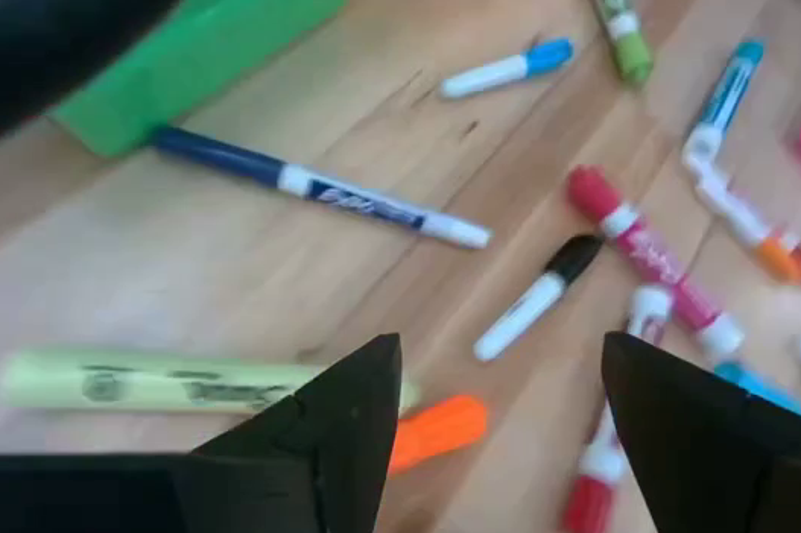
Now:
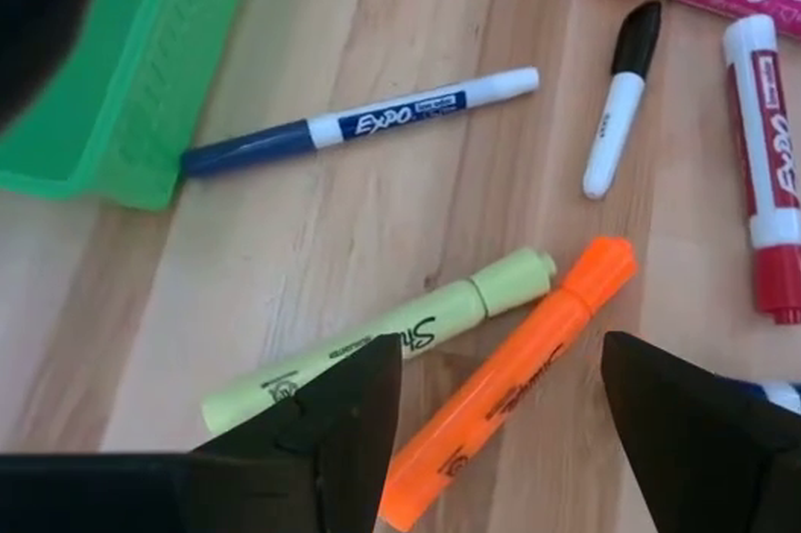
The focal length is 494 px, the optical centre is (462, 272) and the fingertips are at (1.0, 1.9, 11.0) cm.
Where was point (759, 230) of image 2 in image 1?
[589, 456]
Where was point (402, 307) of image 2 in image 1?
[265, 363]
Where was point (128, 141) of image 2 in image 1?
[122, 92]
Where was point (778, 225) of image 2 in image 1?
[605, 460]
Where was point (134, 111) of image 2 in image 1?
[143, 74]
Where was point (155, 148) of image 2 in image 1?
[139, 108]
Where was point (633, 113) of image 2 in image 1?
[543, 309]
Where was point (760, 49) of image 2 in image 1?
[653, 317]
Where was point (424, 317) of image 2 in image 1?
[278, 384]
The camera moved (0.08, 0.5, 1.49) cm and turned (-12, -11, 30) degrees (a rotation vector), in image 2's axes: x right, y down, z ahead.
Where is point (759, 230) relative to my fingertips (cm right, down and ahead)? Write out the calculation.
Same point in image 1: (589, 456)
Lens distortion: small, but the parallax is too slight for a reliable depth
Estimated depth ≈ 18.1 cm
Right of the camera = (x - centre x) · depth / focal length = (759 - 462) · 18.1 / 494 = 10.9 cm
Down from the camera = (y - centre y) · depth / focal length = (230 - 272) · 18.1 / 494 = -1.5 cm
Offset = (right, down, depth) - fingertips = (10.9, -1.5, 18.1) - (1.0, 1.9, 11.0) = (9.9, -3.4, 7.1) cm
Would the fingertips close on that exact spot? no
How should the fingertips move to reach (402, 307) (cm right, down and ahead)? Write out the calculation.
Same point in image 1: (265, 363)
Lens distortion: small, but the parallax is too slight for a reliable depth
Estimated depth ≈ 16.6 cm
Right of the camera = (x - centre x) · depth / focal length = (402 - 462) · 16.6 / 494 = -2.0 cm
Down from the camera = (y - centre y) · depth / focal length = (307 - 272) · 16.6 / 494 = 1.2 cm
Offset = (right, down, depth) - fingertips = (-2.0, 1.2, 16.6) - (1.0, 1.9, 11.0) = (-3.0, -0.7, 5.6) cm
Would the fingertips close on that exact spot? no
